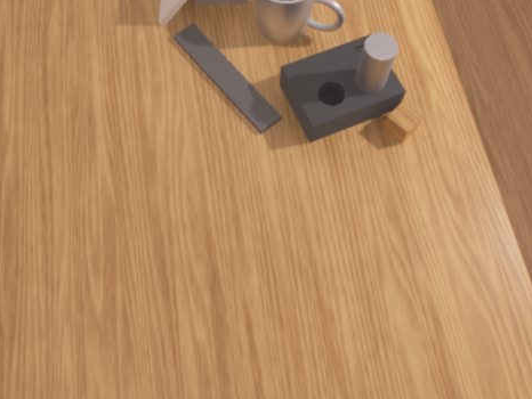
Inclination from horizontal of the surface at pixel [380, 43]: 0°
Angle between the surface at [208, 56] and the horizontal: 0°
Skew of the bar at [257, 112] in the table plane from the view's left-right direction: 50°
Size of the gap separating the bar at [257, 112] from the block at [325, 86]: 0.7in
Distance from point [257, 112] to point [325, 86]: 3.4in
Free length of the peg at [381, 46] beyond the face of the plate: 2.7in
